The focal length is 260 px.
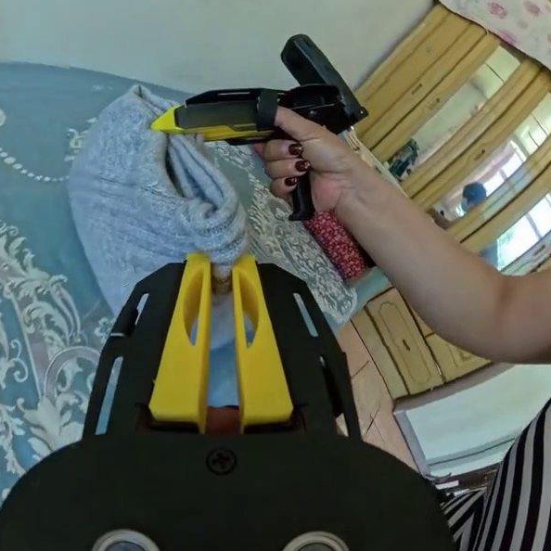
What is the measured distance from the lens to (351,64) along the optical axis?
1356 millimetres

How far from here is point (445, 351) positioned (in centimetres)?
165.5

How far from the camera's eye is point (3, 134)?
28.4 cm

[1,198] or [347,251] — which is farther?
[347,251]

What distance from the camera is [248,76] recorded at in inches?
41.74

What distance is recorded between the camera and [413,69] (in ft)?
4.32

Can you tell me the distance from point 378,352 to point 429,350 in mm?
422

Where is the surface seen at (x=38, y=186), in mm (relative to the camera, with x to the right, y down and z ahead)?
(-398, -152, 303)

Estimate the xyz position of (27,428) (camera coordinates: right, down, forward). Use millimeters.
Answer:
(-271, 186, 175)

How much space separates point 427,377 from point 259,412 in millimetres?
2179

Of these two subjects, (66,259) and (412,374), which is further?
(412,374)

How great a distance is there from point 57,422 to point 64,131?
595mm

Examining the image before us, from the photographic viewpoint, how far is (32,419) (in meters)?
0.18

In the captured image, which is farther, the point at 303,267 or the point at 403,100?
the point at 403,100

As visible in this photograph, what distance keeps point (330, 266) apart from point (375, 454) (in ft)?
2.68

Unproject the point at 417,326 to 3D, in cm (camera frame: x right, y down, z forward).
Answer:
(104.1, 37.0, 175.6)

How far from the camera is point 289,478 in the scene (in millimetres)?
47

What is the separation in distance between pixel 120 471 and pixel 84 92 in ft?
2.98

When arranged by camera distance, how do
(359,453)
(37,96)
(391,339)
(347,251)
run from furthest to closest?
(391,339)
(347,251)
(37,96)
(359,453)

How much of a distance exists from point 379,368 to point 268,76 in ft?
7.15

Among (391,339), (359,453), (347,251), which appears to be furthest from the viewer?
(391,339)

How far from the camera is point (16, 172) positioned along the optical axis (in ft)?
0.92

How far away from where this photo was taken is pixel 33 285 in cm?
24.2
